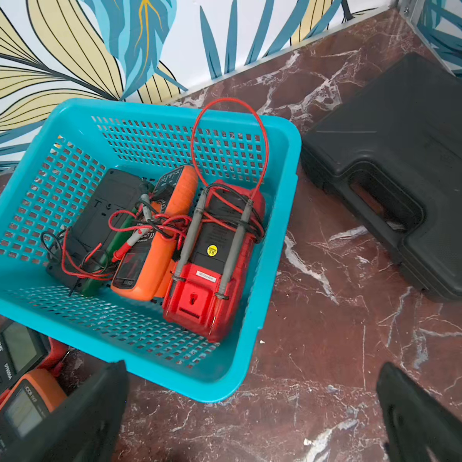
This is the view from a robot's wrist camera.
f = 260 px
Q: Which lies at a smaller distance from the gripper's fingertips, the red meter near (x=201, y=308) or the black meter near (x=19, y=350)?
A: The red meter
Q: On which side of the gripper does the teal basket near (x=96, y=137) appear in the picture, right or left?
A: Left
Q: For the black meter near (x=19, y=350) to reach the teal basket near (x=96, y=137), which vertical direction in the image does it need to move?
A: Up
Q: Does the gripper move away from the orange meter near (x=142, y=276) when it travels right?
A: Yes
Q: Up or down in the image: which way must the orange meter near (x=142, y=276) move to reach the black meter near (x=19, y=350)?
A: Down
